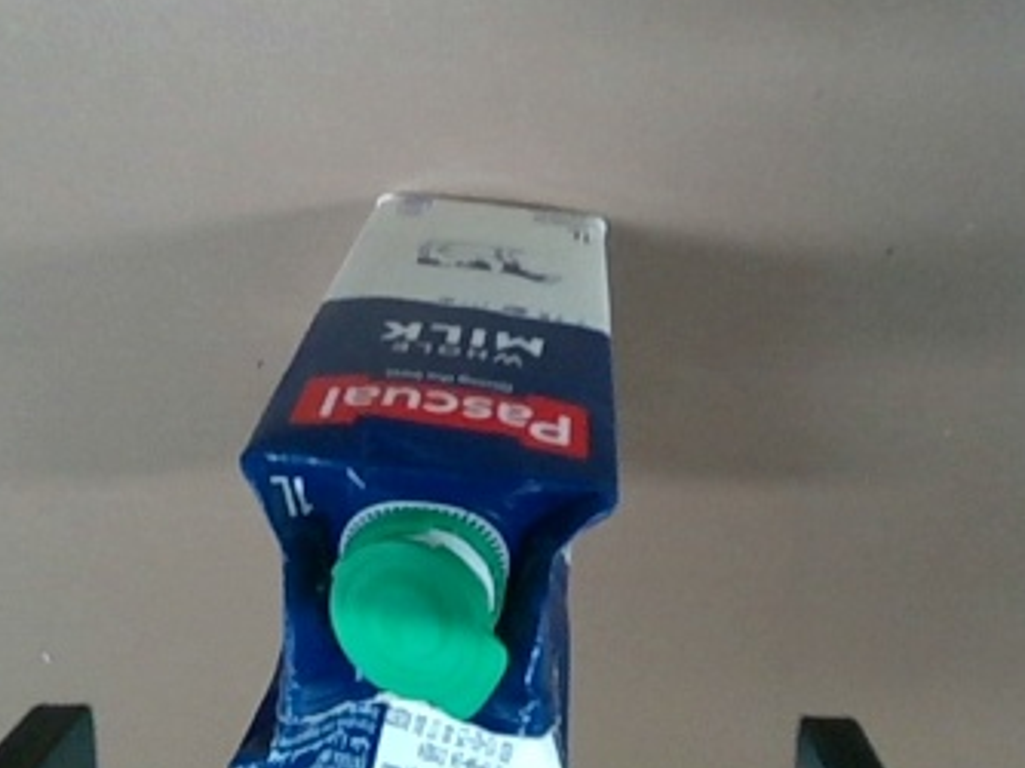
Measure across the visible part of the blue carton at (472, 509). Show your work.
Actual size ≈ 6.2 cm
Opposite edges: (259, 495), (599, 518)
Size in the image = sqrt((599 - 259)^2 + (518 - 495)^2) = 341 px
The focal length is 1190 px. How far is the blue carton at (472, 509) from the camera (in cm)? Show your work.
Distance = focal length * actual size / size in the image = 1190 * 6.2 / 341 = 21.6 cm
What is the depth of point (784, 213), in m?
0.392
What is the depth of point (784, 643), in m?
0.449
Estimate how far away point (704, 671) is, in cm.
45.3
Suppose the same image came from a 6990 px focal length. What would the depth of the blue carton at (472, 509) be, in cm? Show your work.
Distance = focal length * actual size / size in the image = 6990 * 6.2 / 341 = 127.1 cm
